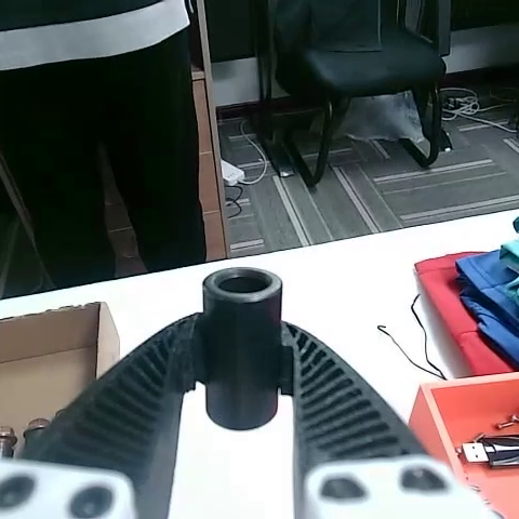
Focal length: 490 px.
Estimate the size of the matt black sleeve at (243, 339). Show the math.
Physical size: about 4.8 cm
Edges: (243, 267), (243, 429)
Size in the image = 429 - 267 = 162 px
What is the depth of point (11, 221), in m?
1.728
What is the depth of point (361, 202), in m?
1.562
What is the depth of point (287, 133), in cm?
186.2
